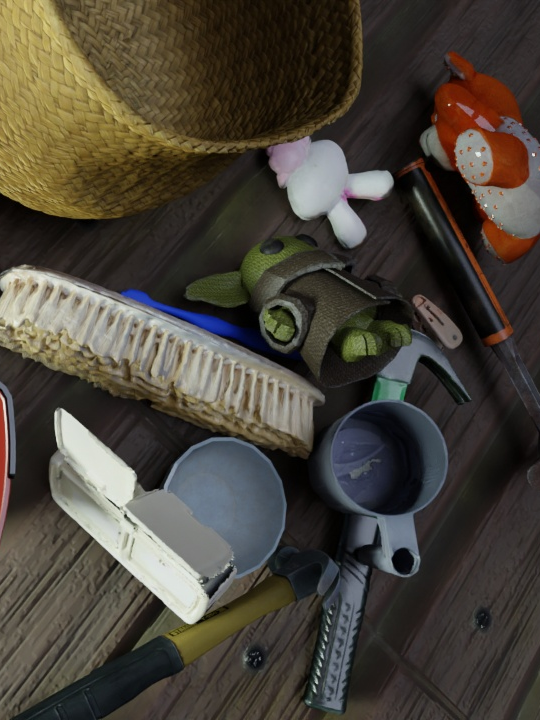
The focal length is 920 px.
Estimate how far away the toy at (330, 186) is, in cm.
79.4
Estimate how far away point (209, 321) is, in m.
0.737
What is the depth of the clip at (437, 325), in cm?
82.2
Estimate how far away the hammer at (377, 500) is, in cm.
75.4
